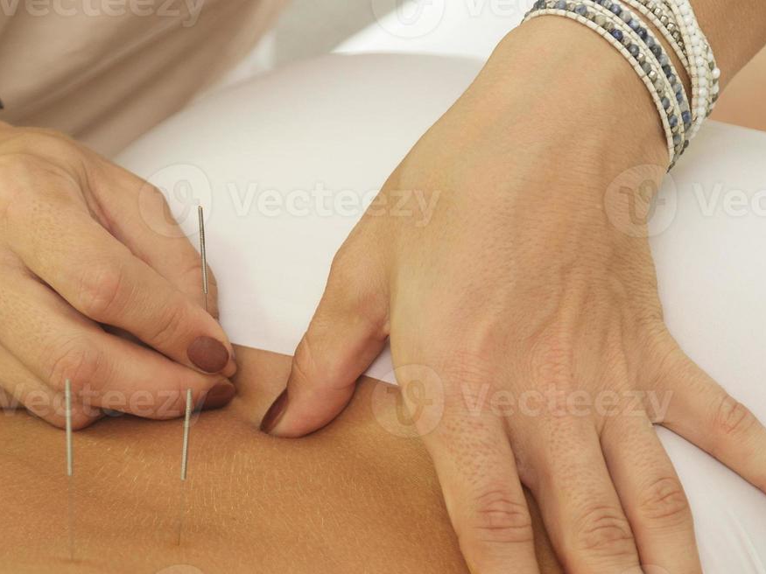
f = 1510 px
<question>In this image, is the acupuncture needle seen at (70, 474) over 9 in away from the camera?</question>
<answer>yes</answer>
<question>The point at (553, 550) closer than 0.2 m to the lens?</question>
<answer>no</answer>
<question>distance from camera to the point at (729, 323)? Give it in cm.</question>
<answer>36.5 cm</answer>
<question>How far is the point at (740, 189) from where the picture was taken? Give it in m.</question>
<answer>0.392 m</answer>
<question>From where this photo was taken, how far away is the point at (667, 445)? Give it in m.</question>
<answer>0.356 m</answer>
